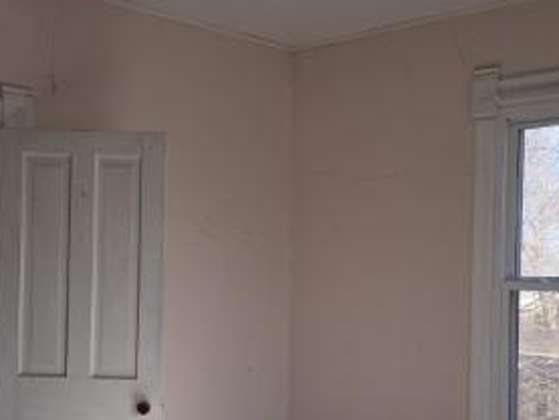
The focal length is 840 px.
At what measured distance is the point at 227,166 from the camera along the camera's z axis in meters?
4.98

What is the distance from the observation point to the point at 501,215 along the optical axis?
14.1ft

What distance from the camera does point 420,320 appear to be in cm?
461

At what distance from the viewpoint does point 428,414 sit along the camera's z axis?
452 centimetres

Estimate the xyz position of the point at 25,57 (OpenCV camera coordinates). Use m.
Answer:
(-1.20, -0.72, 4.13)

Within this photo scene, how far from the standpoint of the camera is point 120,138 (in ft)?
12.9

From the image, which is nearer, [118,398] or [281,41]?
[118,398]

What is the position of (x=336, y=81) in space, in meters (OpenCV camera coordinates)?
(0.35, -0.77, 5.15)

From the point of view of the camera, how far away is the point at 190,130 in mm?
4802

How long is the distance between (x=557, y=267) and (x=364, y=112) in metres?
1.52

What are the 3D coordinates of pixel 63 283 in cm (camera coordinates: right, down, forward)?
(-98, 34, 388)

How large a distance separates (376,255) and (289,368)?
39.5 inches

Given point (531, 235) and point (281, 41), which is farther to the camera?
point (281, 41)

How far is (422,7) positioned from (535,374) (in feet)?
6.56

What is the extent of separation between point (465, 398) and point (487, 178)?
3.86 feet

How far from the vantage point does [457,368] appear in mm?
4417

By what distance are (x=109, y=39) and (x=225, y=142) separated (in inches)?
35.4

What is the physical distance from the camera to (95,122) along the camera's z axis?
14.4ft

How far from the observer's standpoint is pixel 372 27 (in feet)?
15.8

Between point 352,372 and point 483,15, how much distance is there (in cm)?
216
